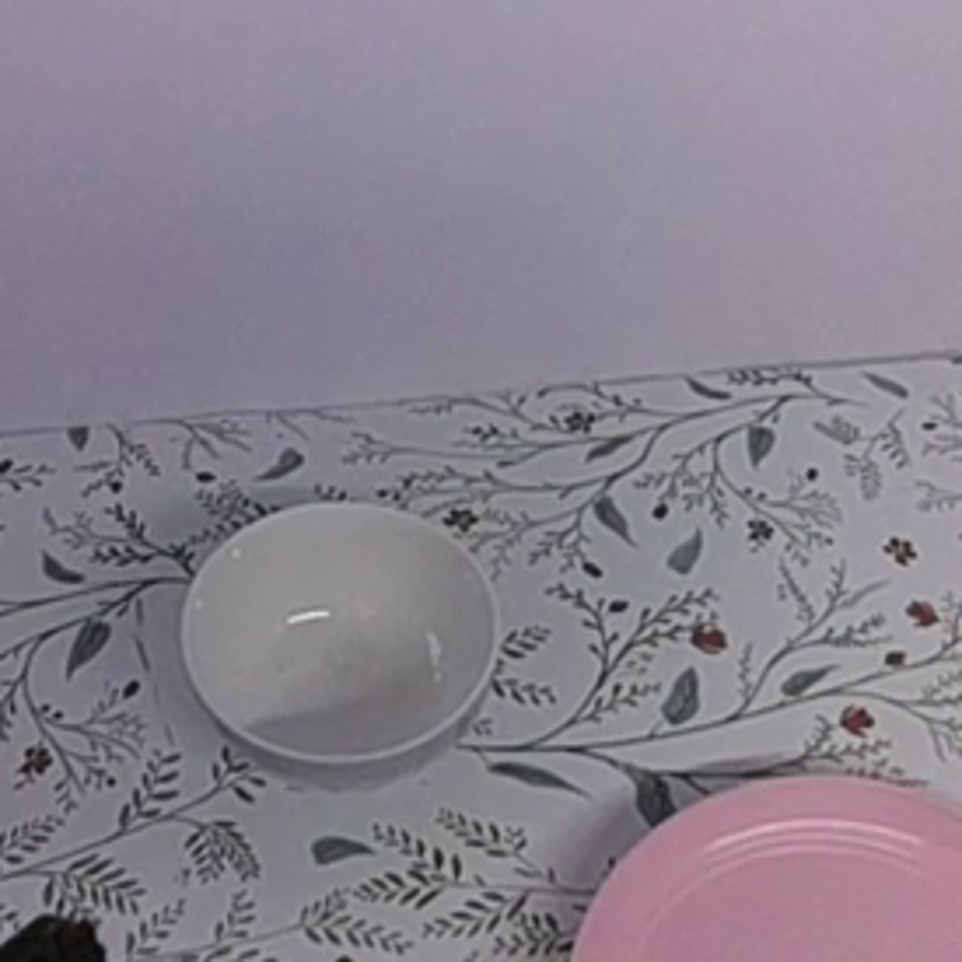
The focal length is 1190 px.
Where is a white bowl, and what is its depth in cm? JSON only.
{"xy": [341, 620], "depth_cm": 45.8}
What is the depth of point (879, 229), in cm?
61.1
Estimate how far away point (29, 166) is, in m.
0.461
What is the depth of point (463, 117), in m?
0.506
